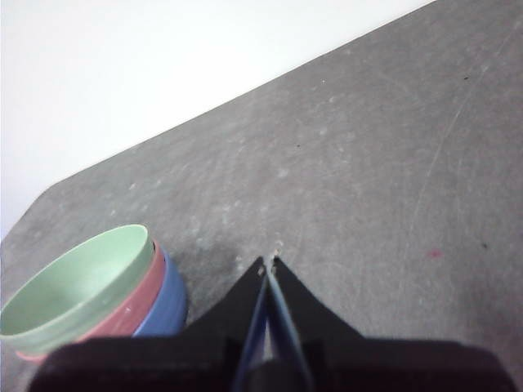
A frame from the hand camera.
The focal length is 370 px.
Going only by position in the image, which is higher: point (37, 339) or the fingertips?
The fingertips
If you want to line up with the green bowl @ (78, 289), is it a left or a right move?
Left
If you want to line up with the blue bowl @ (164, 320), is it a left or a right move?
Left
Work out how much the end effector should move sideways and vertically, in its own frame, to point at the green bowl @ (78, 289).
Left: 21.1 cm / down: 17.6 cm
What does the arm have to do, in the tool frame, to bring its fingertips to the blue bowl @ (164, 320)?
Left: 9.5 cm / down: 16.0 cm / forward: 16.2 cm
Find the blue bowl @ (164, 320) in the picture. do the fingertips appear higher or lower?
Higher
